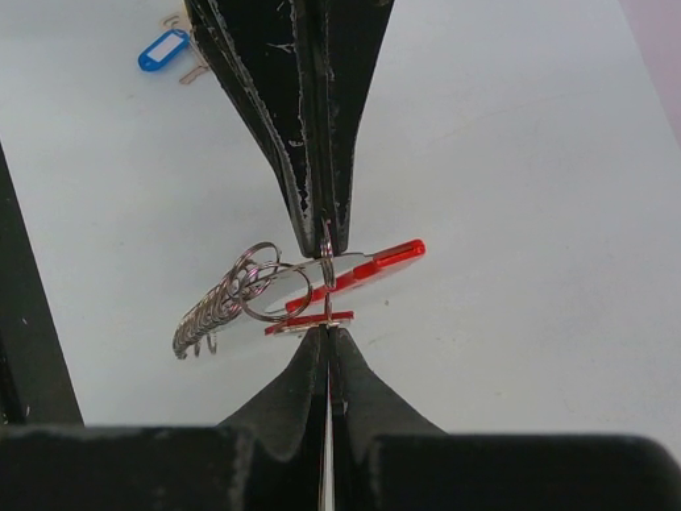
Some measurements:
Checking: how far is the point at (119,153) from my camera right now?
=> 39.1 cm from the camera.
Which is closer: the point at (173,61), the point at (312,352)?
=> The point at (312,352) is in front.
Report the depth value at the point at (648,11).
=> 62.1 cm.
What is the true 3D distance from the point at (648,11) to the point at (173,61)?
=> roughly 55.4 cm
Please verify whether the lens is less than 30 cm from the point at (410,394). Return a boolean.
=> False
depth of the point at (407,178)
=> I'd say 47.6 cm.
